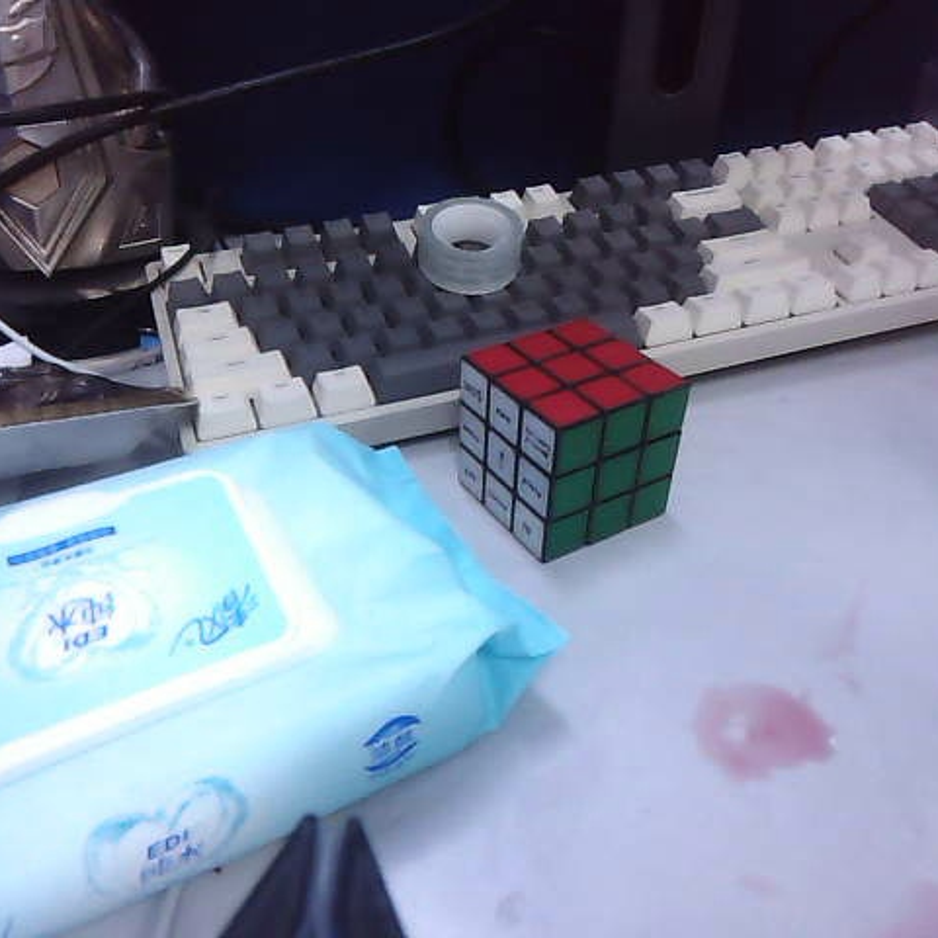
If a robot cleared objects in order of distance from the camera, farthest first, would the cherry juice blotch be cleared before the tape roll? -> no
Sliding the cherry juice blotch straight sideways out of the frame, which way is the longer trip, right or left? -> left
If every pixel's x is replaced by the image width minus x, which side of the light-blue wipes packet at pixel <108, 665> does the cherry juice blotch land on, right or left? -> left
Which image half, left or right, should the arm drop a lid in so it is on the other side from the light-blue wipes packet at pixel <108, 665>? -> right
